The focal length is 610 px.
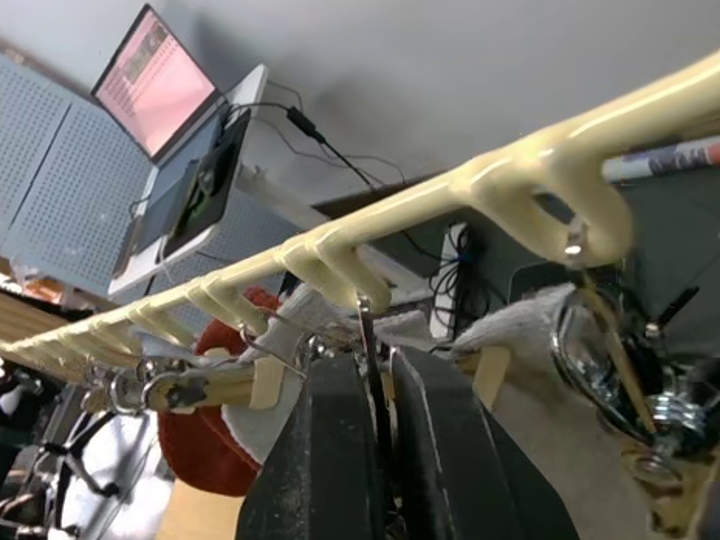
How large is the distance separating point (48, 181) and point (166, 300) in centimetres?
174.4

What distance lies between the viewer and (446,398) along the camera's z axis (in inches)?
3.11

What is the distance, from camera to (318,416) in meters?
0.074

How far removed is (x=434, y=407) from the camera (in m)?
0.077

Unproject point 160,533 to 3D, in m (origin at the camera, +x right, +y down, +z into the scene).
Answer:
(-0.230, 0.304, 0.669)

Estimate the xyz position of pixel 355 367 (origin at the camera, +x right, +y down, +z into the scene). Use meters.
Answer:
(-0.001, 0.014, 0.087)

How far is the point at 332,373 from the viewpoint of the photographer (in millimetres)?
85

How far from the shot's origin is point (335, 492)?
64mm

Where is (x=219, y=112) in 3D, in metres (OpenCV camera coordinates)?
(-0.290, -0.325, 1.250)

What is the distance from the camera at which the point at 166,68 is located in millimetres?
1284

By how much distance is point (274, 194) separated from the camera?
1.199 meters

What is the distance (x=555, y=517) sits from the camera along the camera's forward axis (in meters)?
0.065

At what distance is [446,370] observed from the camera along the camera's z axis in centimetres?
8.6
